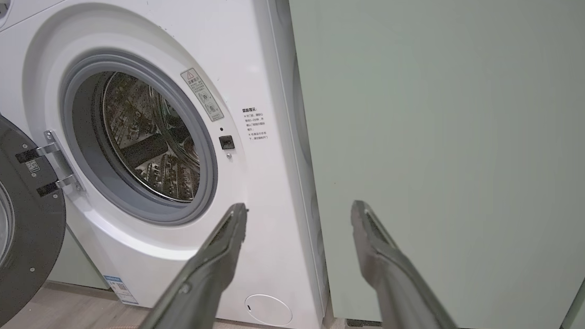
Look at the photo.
### Given 150 mm, is the point at (x=388, y=85) nearer the camera than that? Return a boolean.
false

### Given 200 mm, is the point at (x=258, y=133) nearer the camera than that? Return a boolean.
false

### Given 500 mm, is the point at (x=427, y=152) nearer the camera than that? Return a boolean.
true

